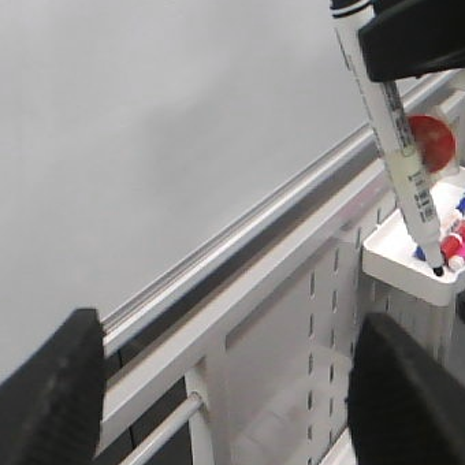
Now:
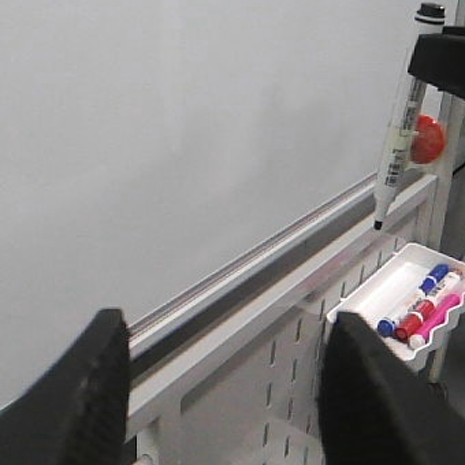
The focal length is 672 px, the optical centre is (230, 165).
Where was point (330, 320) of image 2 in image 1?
[367, 248]
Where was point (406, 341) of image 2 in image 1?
[446, 263]
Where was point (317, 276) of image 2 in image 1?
[352, 206]
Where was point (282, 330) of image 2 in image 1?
[320, 261]
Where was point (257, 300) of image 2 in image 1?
[293, 233]
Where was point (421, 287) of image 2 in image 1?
[458, 208]
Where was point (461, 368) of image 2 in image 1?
out of view
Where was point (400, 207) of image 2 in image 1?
hidden
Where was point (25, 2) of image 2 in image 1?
out of view
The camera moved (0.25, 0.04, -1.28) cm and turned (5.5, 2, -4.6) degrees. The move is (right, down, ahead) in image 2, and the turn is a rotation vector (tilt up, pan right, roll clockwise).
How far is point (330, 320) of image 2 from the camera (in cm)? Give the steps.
Same point in image 1: (367, 248)
Lens distortion: small
With the camera's turn undone = (367, 248) rotated by (-5.5, -2, 4.6) degrees = (335, 324)
Parallax in x = 335 − 330 = 5 px, too small to triangulate
Depth ≈ 61.0 cm
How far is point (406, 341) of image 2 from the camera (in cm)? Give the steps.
Same point in image 1: (446, 263)
Lens distortion: small
With the camera's turn undone = (446, 263) rotated by (-5.5, -2, 4.6) degrees = (413, 345)
Parallax in x = 413 − 406 = 7 px, too small to triangulate
Depth ≈ 61.9 cm
